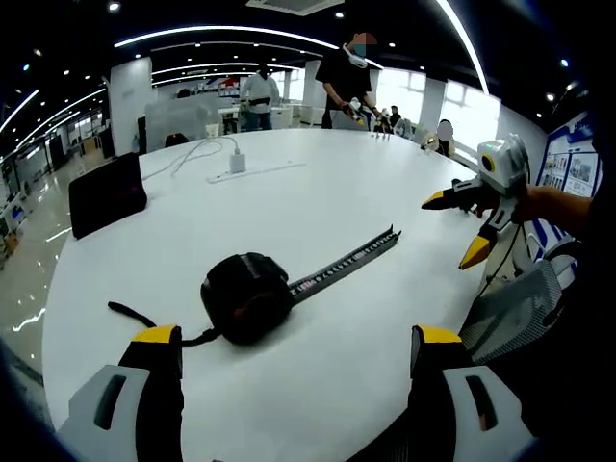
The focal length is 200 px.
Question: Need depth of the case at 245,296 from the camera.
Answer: 15.9 cm

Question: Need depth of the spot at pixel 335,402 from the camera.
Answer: 15.3 cm

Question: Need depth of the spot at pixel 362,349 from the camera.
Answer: 20.2 cm

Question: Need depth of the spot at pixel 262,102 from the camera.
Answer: 256.0 cm

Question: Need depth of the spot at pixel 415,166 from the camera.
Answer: 85.8 cm

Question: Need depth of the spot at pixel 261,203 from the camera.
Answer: 42.5 cm

